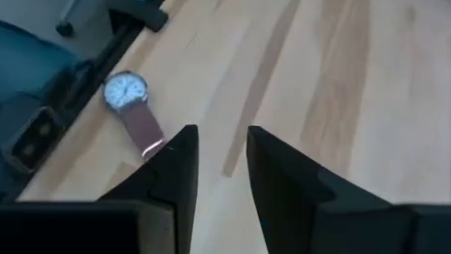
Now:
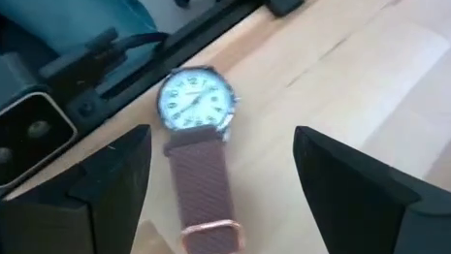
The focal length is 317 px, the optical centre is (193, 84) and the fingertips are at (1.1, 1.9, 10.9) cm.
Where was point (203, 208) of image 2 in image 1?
[148, 138]
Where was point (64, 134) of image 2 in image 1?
[57, 130]
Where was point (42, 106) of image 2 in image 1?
[45, 115]
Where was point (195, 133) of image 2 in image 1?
[130, 106]
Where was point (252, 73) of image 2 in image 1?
[151, 67]
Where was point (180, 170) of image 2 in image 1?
[129, 125]
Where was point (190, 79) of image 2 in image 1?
[118, 81]
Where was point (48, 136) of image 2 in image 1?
[49, 132]
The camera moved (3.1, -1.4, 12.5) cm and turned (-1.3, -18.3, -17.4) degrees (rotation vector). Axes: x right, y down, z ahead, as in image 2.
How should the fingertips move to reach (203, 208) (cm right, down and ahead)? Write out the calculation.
Same point in image 1: (148, 138)
Lens distortion: small
Without the rotation = (148, 138) rotated by (1.3, 18.3, 17.4) degrees = (235, 130)
Parallax in y = 130 - 208 = -78 px
Pixels from centre = 130 - 84 = 46 px
Depth = (focal length * move down - pixels from centre * move ahead) / parallax = (317 * (-1.4) - 46 * 12.5) / (-78) = (-443.8 - 575) / (-78) = -1018.8 / (-78) = 13.1 cm
Right of the camera = (x - centre x) * depth / focal length = (203 - 193) * 13.1 / 317 = 0.4 cm
Down from the camera = (y - centre y) * depth / focal length = (208 - 84) * 13.1 / 317 = 5.1 cm
Offset = (right, down, depth) - fingertips = (0.4, 5.1, 13.1) - (1.1, 1.9, 10.9) = (-0.7, 3.2, 2.2) cm
If I closed now, would that point be between the fingertips? no
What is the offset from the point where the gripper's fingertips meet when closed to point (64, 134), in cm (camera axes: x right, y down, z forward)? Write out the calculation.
Same point in image 1: (57, 130)
Lens distortion: small
Without the rotation = (57, 130) rotated by (1.3, 18.3, 17.4) degrees = (159, 95)
Parallax in x = 159 - 64 = 95 px
Pixels from centre = 159 - 193 = -34 px
Depth = (focal length * move right - pixels from centre * move ahead) / parallax = (317 * 3.1 - (-34) * 12.5) / 95 = (982.7 - (-425)) / 95 = 1407.7 / 95 = 14.8 cm
Right of the camera = (x - centre x) * depth / focal length = (64 - 193) * 14.8 / 317 = -6.0 cm
Down from the camera = (y - centre y) * depth / focal length = (134 - 84) * 14.8 / 317 = 2.3 cm
Offset = (right, down, depth) - fingertips = (-6.0, 2.3, 14.8) - (1.1, 1.9, 10.9) = (-7.1, 0.4, 3.9) cm
If I closed now, would that point be between the fingertips? no
